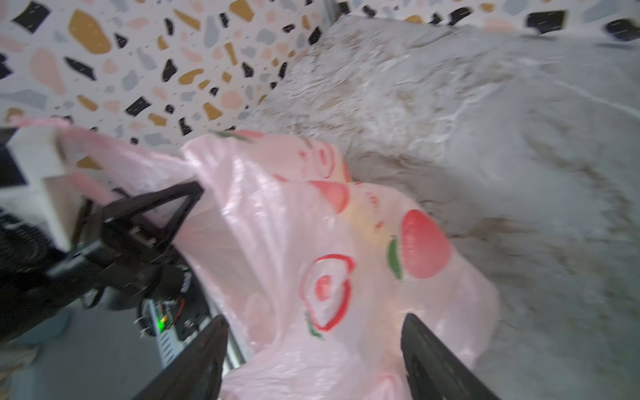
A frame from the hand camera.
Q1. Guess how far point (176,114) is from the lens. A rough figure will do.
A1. about 59 centimeters

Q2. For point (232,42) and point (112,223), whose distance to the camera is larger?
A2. point (232,42)

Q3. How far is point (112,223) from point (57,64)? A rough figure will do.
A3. about 47 centimeters

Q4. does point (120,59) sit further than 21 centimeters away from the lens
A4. yes

